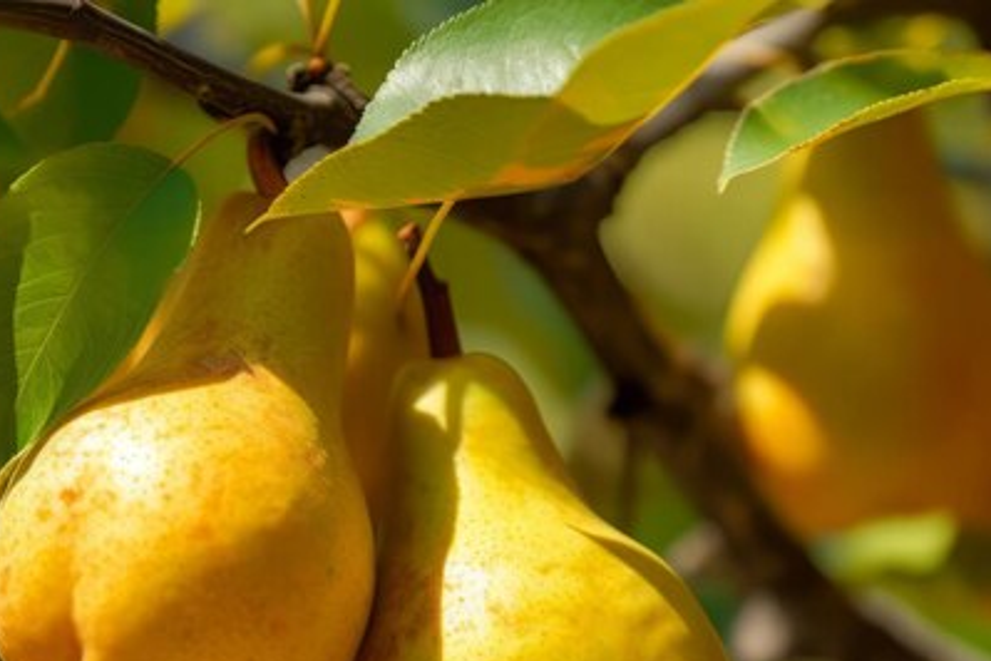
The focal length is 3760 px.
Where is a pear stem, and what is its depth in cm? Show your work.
Position in the image: (433, 299)
Edges: (408, 224), (450, 359)
Apparent span = √((450 − 408)² + (359 − 224)²) = 141 px
Real span ≈ 2.6 cm
Depth = focal length × real span / apparent span = 3760 × 2.6 / 141 = 69.3 cm
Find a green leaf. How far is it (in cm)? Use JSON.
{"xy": [63, 289], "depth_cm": 62.2}
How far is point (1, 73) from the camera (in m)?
0.69
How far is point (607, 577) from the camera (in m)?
0.61
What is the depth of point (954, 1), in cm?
85.6
